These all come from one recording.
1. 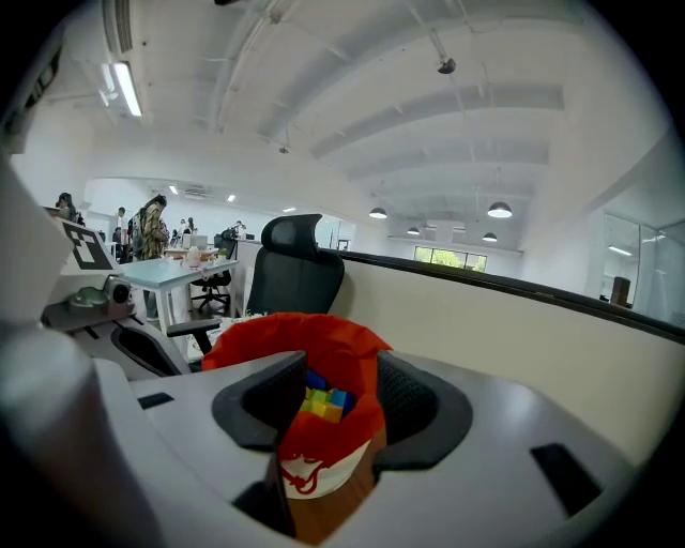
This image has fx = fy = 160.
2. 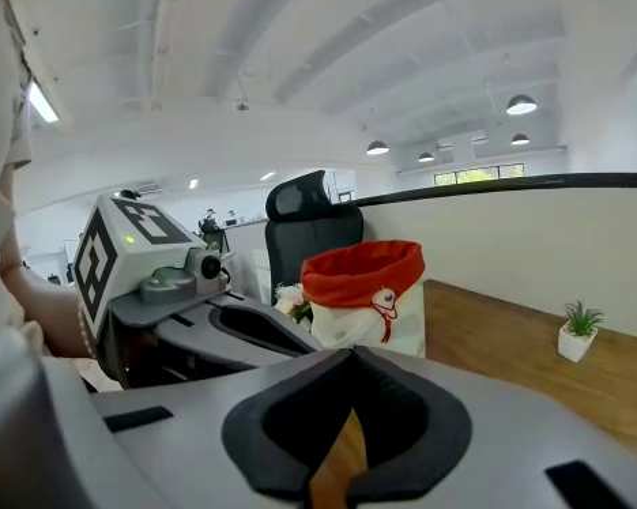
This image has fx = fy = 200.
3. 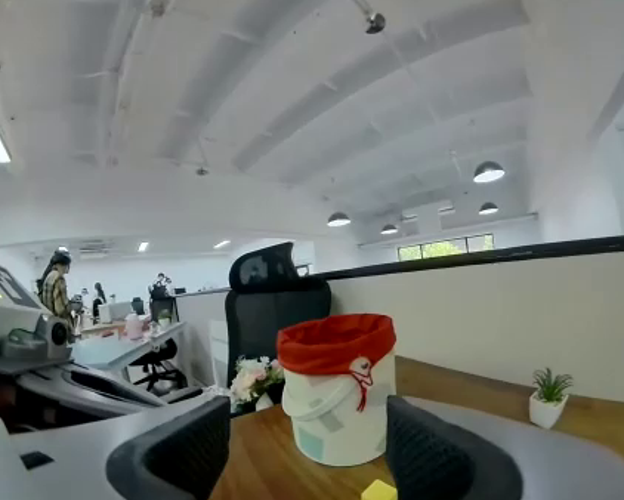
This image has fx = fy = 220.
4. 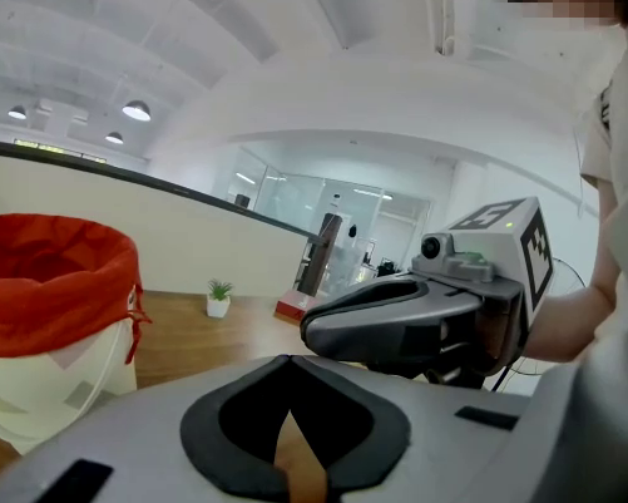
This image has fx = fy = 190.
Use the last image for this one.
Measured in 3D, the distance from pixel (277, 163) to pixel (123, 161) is 3.85 meters.
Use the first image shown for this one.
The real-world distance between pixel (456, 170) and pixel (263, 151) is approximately 4.68 meters.
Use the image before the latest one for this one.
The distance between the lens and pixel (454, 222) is 5.27 meters.
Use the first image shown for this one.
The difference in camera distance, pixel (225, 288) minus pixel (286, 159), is -1.16 meters.
